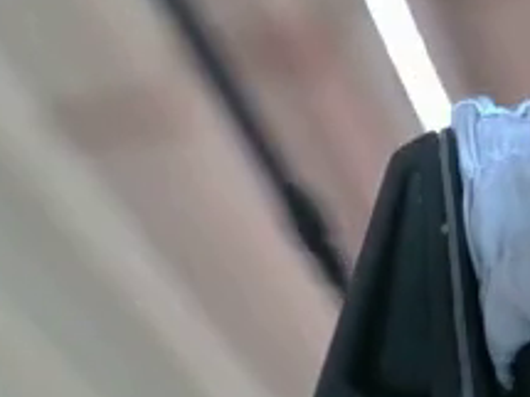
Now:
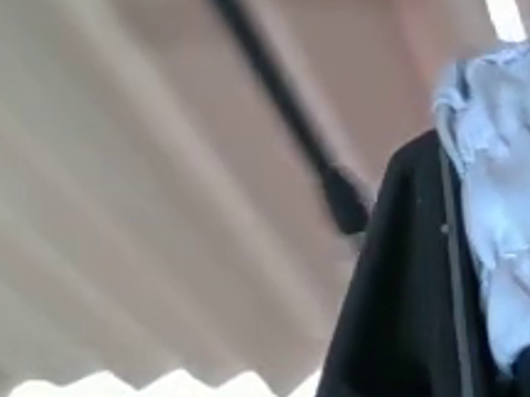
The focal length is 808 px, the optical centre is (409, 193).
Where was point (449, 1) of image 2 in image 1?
[364, 66]
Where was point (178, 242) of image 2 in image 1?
[112, 371]
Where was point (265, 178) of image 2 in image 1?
[200, 280]
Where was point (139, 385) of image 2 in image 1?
out of view
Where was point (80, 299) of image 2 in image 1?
out of view
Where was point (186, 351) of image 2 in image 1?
out of view
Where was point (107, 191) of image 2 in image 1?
[33, 322]
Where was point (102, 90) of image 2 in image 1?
[26, 208]
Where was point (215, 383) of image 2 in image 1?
out of view
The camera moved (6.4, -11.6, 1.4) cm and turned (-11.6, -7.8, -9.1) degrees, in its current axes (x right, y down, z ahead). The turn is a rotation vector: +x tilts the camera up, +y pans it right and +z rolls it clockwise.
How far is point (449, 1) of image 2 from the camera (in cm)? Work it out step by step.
Same point in image 1: (364, 66)
Lens distortion: small
With the camera's turn undone = (364, 66) rotated by (11.6, 7.8, 9.1) degrees = (510, -107)
Parallax in y = -107 - 1 = -108 px
Pixels from centre = -107 - 193 = -300 px
Depth = (focal length * move down - pixels from centre * move ahead) / parallax = (808 * (-11.6) - (-300) * 1.4) / (-108) = (-9372.8 - (-420)) / (-108) = -8952.8 / (-108) = 82.9 cm
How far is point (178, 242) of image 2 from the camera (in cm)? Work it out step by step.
Same point in image 1: (112, 371)
Lens distortion: small
With the camera's turn undone = (112, 371) rotated by (11.6, 7.8, 9.1) degrees = (225, 164)
Parallax in y = 164 - 242 = -78 px
Pixels from centre = 164 - 193 = -29 px
Depth = (focal length * move down - pixels from centre * move ahead) / parallax = (808 * (-11.6) - (-29) * 1.4) / (-78) = (-9372.8 - (-40.6)) / (-78) = -9332.2 / (-78) = 119.6 cm
